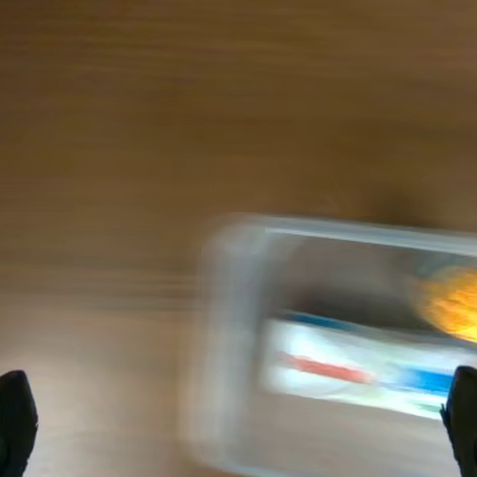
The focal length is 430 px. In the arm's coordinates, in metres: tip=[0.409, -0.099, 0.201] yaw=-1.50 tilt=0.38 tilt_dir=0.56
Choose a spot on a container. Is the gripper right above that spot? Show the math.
Container: at (316, 284)
Spot straight below the gripper: (298, 251)
Gap right in the image ~ 0.013 m
Gap up in the image ~ -0.023 m
Image right, in the arm's axes = (cos(yaw), sin(yaw)) = (cos(-1.50), sin(-1.50)) = (0.071, -0.997)
Image up, in the arm's axes = (-sin(yaw), cos(yaw)) = (0.997, 0.071)
Move = gap right * image right + gap up * image up = 0.013 * (0.071, -0.997) + (-0.023) * (0.997, 0.071) = (-0.022, -0.015) m
New position = tip + move = (0.409, -0.099) + (-0.022, -0.015) = (0.387, -0.114) m
Distance to move = sqrt((-0.022)**2 + (-0.015)**2) = 0.027 m
Lined up (within 0.02 m)? 0.027 >= 0.02, so no
